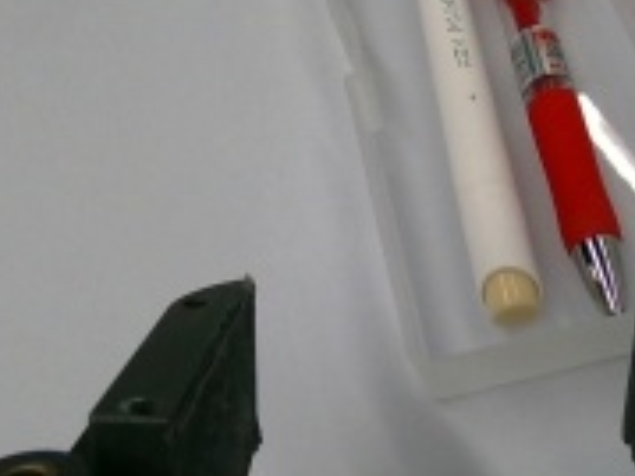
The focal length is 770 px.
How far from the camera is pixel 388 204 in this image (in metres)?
0.18

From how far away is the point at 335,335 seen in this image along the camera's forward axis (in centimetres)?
16.6

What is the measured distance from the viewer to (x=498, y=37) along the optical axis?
7.77 inches

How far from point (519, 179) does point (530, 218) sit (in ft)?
0.04

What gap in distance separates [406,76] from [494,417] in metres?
0.09

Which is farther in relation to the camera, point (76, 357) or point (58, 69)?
point (58, 69)

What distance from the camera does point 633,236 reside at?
0.523ft

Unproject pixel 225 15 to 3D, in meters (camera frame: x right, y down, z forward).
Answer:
(-0.026, -0.064, 0.228)

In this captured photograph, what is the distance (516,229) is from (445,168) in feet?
0.10

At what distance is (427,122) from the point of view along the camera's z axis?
18.9 centimetres

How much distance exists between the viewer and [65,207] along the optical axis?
0.21 metres

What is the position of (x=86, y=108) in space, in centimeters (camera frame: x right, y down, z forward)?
(-6.4, -3.6, 22.4)

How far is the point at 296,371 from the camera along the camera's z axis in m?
0.16

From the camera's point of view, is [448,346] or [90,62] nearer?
[448,346]

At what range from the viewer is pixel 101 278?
0.627 feet

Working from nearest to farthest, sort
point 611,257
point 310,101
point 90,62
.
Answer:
point 611,257 < point 310,101 < point 90,62

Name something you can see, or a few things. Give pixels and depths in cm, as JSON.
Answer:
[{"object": "red pen", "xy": [540, 76], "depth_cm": 17.2}, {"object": "white pen", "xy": [462, 104], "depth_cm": 17.2}]

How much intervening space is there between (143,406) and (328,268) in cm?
10.5
